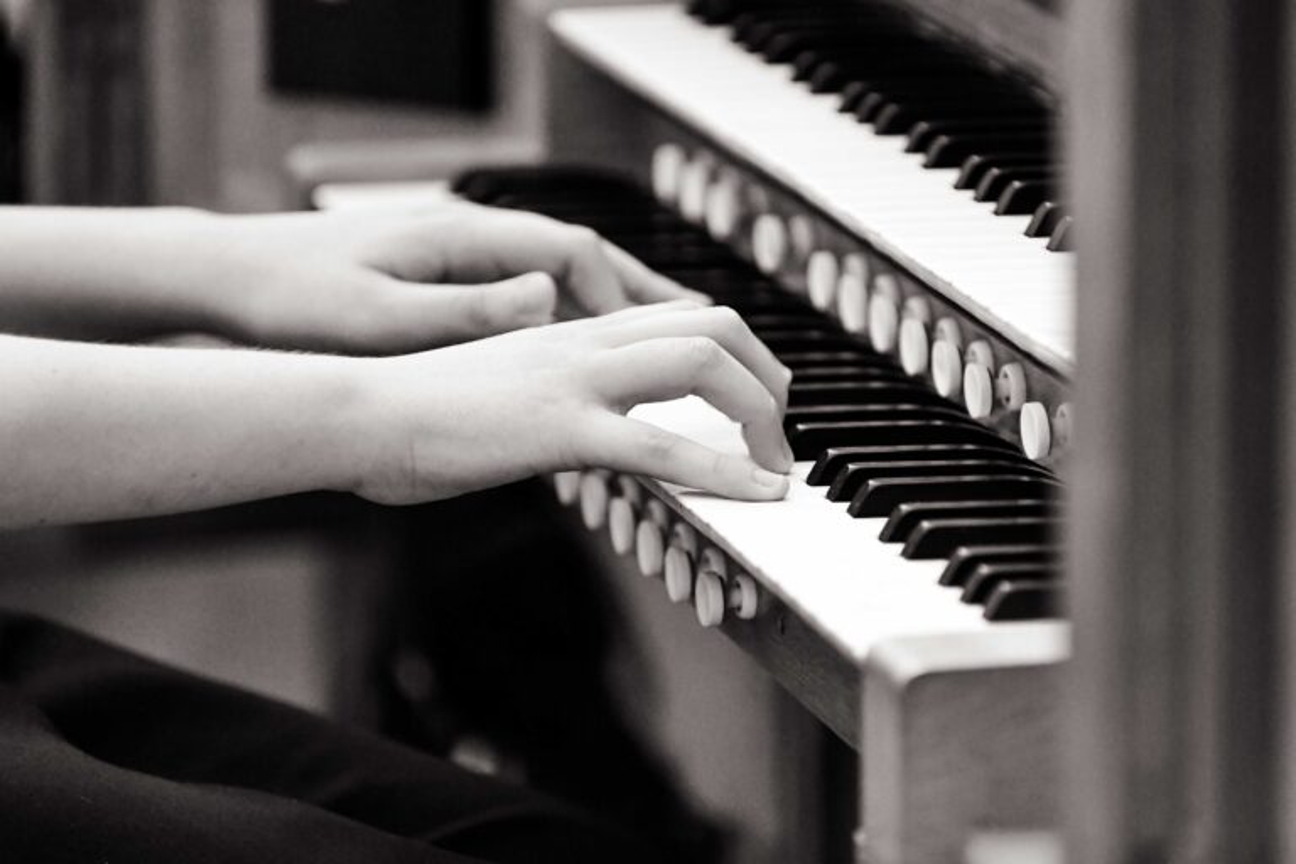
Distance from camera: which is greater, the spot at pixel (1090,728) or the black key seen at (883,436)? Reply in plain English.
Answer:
Probably the black key seen at (883,436).
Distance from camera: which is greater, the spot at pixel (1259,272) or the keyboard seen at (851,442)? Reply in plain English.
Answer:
Probably the keyboard seen at (851,442).
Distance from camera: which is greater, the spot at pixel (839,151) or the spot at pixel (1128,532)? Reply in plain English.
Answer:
Probably the spot at pixel (839,151).
